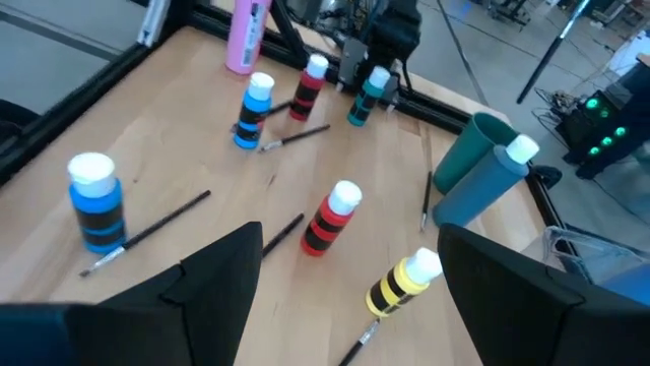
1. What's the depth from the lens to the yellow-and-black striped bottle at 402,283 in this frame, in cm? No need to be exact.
31 cm.
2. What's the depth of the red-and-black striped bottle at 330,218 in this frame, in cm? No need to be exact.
32 cm.
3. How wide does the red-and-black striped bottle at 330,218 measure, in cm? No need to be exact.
3 cm.
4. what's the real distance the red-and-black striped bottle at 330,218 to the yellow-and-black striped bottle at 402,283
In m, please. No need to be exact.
0.09 m.
